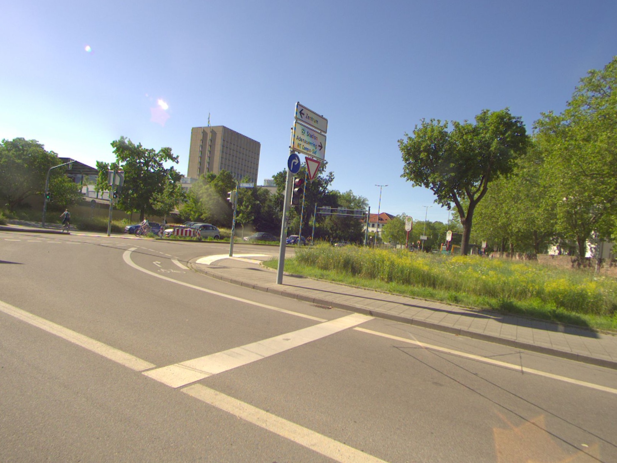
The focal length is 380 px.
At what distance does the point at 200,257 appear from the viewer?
17.3 meters

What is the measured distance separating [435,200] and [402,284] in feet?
45.7

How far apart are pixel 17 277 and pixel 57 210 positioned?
4615cm

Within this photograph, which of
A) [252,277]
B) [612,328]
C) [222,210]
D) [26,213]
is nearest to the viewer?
[612,328]

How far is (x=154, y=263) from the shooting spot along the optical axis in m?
13.9

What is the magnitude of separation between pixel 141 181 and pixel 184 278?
42.5 m

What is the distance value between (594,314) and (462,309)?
12.0 feet

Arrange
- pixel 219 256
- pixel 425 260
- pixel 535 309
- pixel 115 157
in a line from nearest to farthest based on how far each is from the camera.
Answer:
1. pixel 535 309
2. pixel 425 260
3. pixel 219 256
4. pixel 115 157

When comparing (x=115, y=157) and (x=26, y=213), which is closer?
(x=26, y=213)

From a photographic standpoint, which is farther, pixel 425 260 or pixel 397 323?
pixel 425 260

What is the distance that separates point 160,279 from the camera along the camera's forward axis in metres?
10.4

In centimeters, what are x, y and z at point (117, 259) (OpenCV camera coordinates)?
(-692, 97, 1342)

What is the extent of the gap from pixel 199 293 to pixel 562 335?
8.27 m

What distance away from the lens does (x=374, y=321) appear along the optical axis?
8.36 m

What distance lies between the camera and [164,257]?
1572 cm

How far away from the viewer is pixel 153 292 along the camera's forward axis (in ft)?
27.4

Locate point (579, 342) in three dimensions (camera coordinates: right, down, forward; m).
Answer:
(5.63, 2.23, 8.14)

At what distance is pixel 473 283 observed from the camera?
12.6m

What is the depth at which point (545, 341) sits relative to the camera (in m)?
7.85

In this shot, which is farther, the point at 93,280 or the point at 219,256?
the point at 219,256

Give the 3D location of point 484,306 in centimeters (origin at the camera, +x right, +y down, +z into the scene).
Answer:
(487, 203, 1076)

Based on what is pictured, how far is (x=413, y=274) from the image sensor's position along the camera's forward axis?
13.3 m

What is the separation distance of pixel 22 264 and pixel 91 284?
319 centimetres
